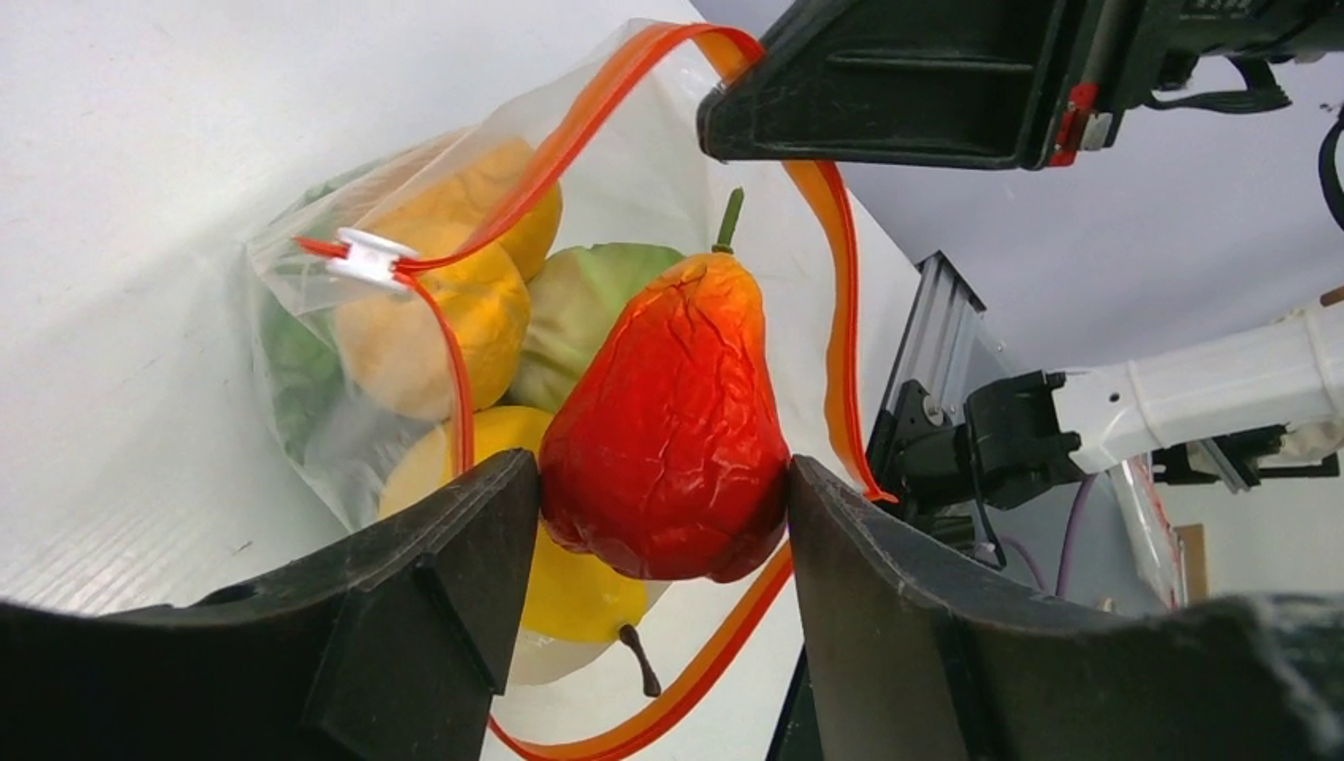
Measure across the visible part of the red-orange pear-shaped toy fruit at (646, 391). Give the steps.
Actual size ≈ 4.2 cm
Endpoints: (570, 396), (771, 384)
Size in the image = √((771 - 570)² + (396 - 384)²) = 201 px
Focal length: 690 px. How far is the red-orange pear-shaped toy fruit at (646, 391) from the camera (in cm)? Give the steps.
Distance = focal length × actual size / size in the image = 690 × 4.2 / 201 = 14.4 cm
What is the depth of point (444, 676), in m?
0.093
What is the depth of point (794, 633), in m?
0.460
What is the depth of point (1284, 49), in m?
0.184
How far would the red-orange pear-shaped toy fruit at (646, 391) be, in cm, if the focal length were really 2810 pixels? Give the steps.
Distance = focal length × actual size / size in the image = 2810 × 4.2 / 201 = 58.7 cm
